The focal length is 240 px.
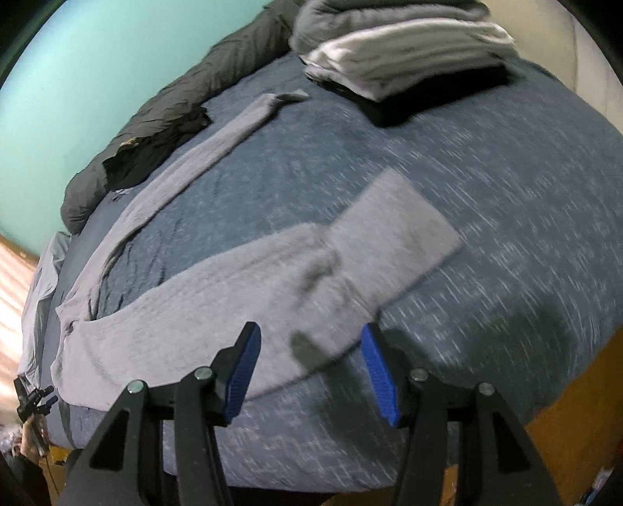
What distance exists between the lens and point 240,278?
0.208m

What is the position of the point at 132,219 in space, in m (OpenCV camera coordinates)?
(-0.409, -0.108, 0.425)

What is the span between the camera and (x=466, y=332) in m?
0.111

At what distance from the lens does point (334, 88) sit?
1.036 feet

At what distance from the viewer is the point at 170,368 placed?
20.0cm

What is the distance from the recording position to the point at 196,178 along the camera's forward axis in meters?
0.411

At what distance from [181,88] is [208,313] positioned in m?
1.067

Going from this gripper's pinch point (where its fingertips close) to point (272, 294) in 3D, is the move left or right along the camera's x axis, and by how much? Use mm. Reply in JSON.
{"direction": "left", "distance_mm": 31}

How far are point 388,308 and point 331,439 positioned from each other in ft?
0.295

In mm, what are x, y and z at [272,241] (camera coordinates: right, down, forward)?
(-34, -22, 207)

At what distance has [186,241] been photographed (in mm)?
320

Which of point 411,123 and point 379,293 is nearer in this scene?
point 379,293

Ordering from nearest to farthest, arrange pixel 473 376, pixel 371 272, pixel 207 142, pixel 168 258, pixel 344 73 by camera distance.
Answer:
pixel 473 376
pixel 371 272
pixel 344 73
pixel 168 258
pixel 207 142

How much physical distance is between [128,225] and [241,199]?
0.350 metres

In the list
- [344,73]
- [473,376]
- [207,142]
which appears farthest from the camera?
[207,142]

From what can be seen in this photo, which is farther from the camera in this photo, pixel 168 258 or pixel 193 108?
pixel 193 108

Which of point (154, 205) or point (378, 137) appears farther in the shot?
point (154, 205)

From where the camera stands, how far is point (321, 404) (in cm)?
13.1

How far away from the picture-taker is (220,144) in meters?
0.395

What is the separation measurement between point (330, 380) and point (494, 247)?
0.136 meters

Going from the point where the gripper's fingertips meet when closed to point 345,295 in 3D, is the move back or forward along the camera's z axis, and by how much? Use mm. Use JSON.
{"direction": "forward", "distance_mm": 27}

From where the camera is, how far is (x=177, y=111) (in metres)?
0.740

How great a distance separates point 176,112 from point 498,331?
1.166 metres

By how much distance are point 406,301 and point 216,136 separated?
0.468 m

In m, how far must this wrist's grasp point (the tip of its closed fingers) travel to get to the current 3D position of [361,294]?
0.043

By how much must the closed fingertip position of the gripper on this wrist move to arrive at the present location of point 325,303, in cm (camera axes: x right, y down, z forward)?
(0.9, -1.2, 3.0)

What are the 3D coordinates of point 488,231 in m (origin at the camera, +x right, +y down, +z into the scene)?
(0.118, -0.023, 0.126)
